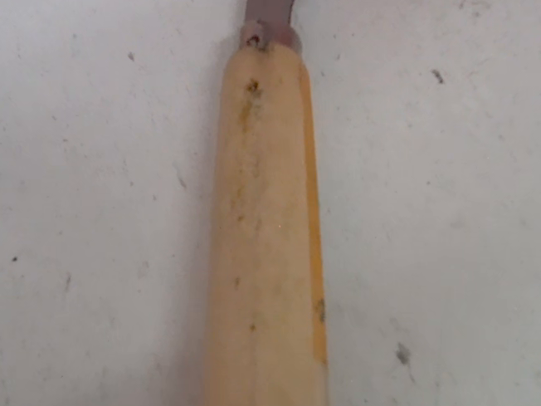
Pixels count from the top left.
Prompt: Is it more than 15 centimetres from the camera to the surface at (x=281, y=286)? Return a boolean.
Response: false

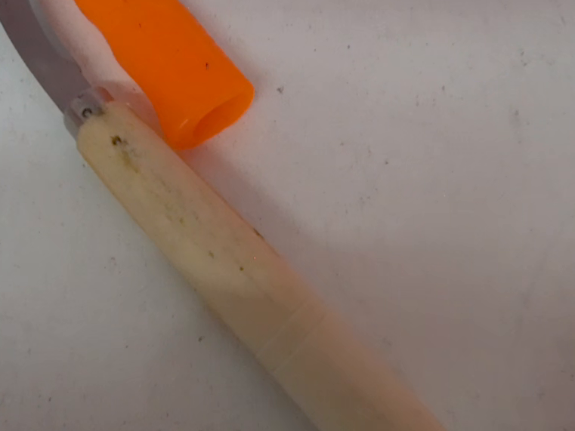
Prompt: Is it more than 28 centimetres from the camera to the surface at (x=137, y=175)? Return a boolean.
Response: false

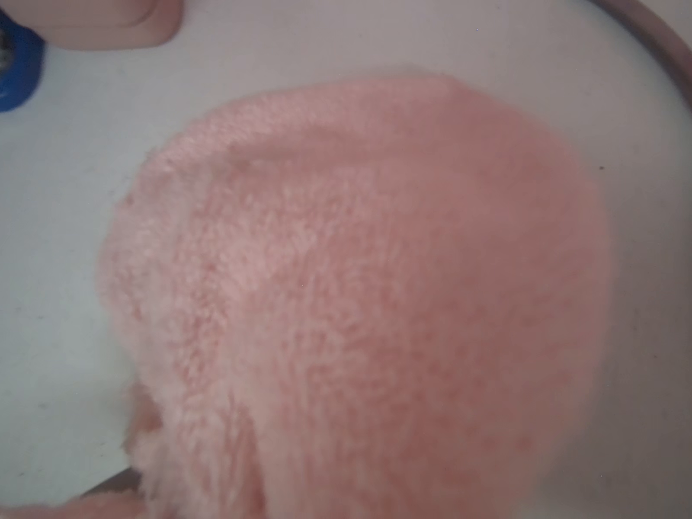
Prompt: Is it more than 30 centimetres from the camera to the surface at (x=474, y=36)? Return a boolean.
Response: false

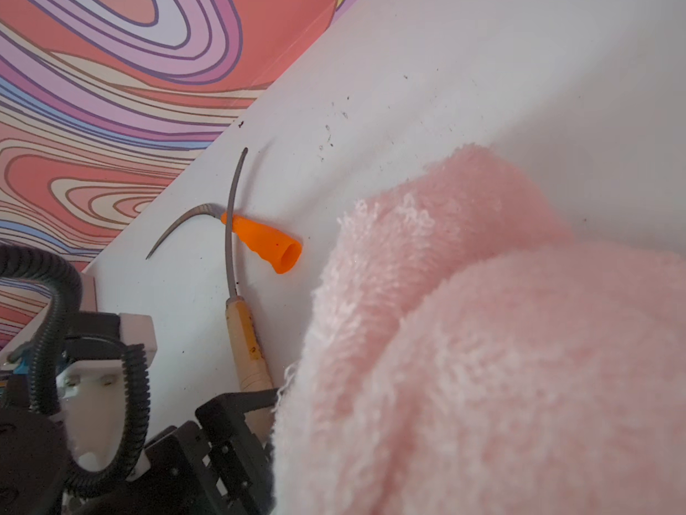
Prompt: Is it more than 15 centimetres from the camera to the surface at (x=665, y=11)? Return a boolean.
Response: true

